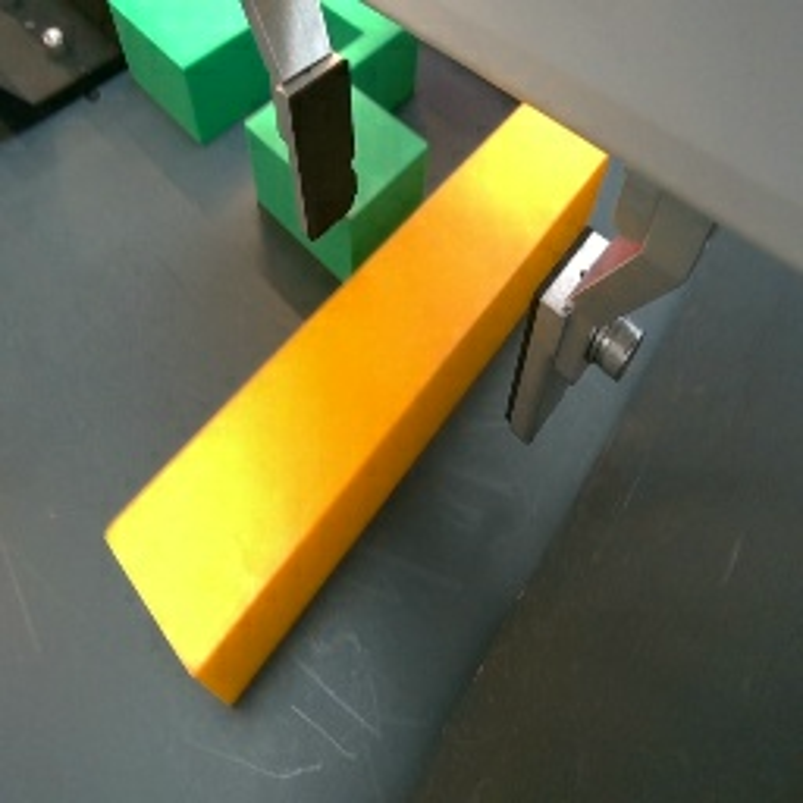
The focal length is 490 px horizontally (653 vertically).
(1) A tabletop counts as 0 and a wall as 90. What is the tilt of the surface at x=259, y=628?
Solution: ~89 deg
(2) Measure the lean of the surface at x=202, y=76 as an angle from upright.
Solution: ~1 deg
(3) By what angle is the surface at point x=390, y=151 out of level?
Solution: ~1 deg
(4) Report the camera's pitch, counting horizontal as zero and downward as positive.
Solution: ~58 deg
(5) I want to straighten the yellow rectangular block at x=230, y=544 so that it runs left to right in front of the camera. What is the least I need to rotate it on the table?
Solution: ~48 deg
